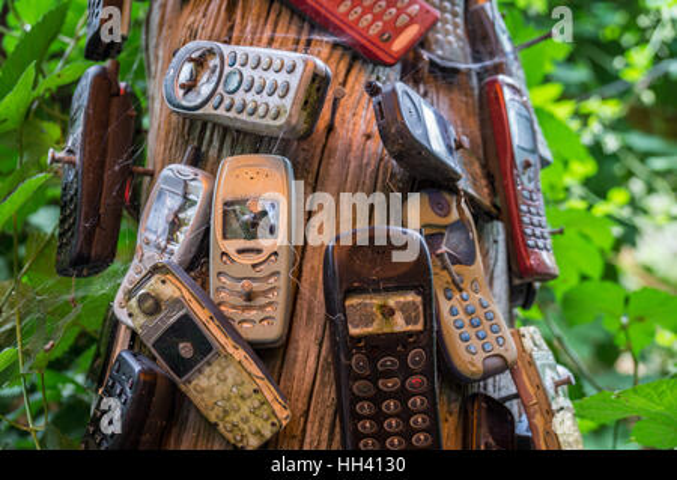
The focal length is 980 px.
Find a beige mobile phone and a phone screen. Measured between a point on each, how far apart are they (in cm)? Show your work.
Beige mobile phone: at (253, 246), depth ≈ 54.4 cm
Phone screen: at (384, 313), depth ≈ 51.4 cm
Offset in the image plane ≈ 7.9 cm
Depth offset = 54.4 - 51.4 = 3.0 cm
Total distance = √(offset in the image plane² + depth offset²) = √(7.9² + 3.0²) = 8.5 cm
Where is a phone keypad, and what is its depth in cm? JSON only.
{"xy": [393, 401], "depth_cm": 51.7}
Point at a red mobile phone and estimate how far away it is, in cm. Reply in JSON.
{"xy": [519, 179], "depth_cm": 64.2}
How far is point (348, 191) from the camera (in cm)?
58.5
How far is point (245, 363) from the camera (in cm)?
51.3
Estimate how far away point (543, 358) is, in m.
0.584
